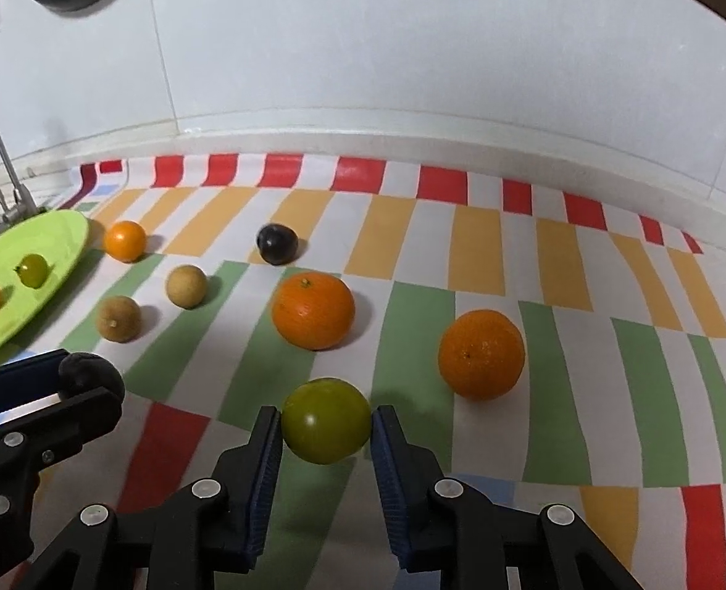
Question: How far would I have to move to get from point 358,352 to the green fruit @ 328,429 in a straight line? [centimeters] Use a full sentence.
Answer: The green fruit @ 328,429 lies at a distance from point 358,352 of about 8.6 centimetres.

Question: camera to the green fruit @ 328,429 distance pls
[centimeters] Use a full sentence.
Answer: The green fruit @ 328,429 sits 10.9 centimetres from the camera.

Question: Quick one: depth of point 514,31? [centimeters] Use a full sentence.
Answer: Point 514,31 appears at a camera distance of 24.2 centimetres.

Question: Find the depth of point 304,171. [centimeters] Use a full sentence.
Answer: In this image, the depth of point 304,171 is roughly 33.8 centimetres.

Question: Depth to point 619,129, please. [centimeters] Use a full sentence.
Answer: In camera coordinates, point 619,129 has a depth of 27.1 centimetres.

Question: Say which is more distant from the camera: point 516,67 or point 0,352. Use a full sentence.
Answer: Given point 516,67 and point 0,352, the farther one from the lens is point 516,67.

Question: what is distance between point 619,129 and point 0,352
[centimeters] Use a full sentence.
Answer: Point 619,129 and point 0,352 are 55.0 centimetres apart.

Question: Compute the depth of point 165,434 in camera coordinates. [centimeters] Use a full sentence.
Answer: Point 165,434 sits 15.4 centimetres from the camera.

